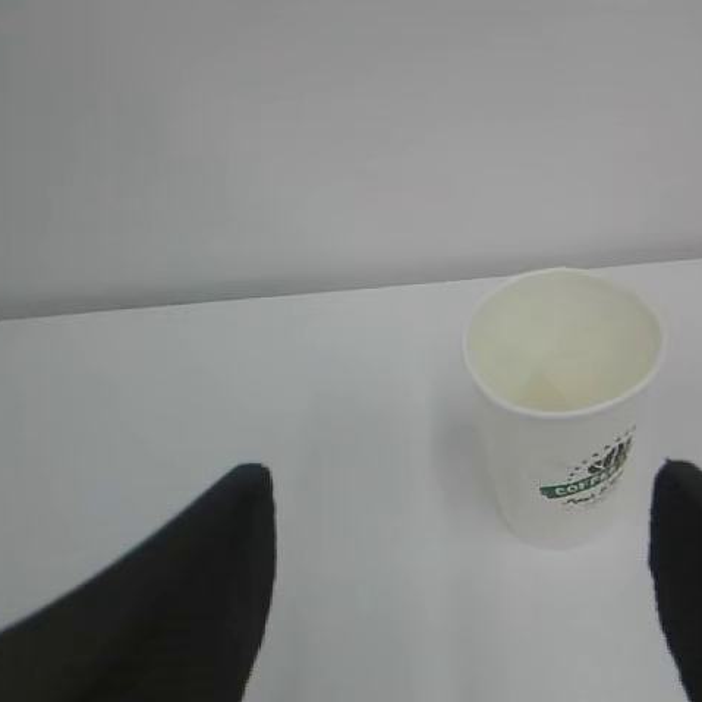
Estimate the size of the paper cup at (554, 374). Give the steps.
Real size ≈ 12.8 cm
Endpoints: (510, 526), (585, 272)
Size in the image = √((585 − 510)² + (526 − 272)²) = 265 px
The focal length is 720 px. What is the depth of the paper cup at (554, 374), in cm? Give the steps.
Distance from the camera = focal length × real size ÷ size in the image = 720 × 12.8 ÷ 265 = 34.8 cm
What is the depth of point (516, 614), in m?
0.327
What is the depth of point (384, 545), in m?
0.358
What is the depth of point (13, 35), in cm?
39.4
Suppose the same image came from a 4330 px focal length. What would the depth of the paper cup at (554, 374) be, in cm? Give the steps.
Distance from the camera = focal length × real size ÷ size in the image = 4330 × 12.8 ÷ 265 = 209.1 cm
